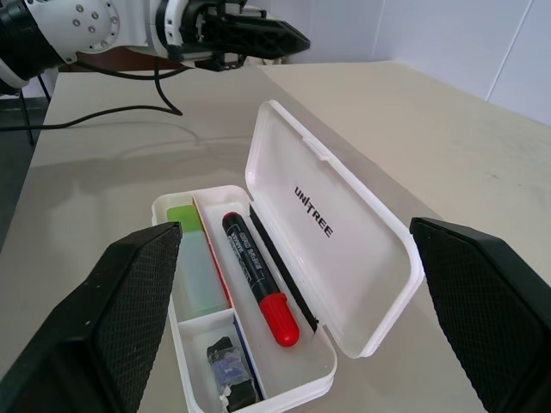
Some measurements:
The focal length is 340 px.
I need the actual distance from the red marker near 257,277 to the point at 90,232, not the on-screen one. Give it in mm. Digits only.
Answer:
154
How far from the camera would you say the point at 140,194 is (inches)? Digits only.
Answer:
13
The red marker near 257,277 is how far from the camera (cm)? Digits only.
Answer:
25
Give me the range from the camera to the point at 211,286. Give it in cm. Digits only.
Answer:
24
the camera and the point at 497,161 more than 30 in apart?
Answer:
Nope.
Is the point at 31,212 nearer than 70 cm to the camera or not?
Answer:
Yep.
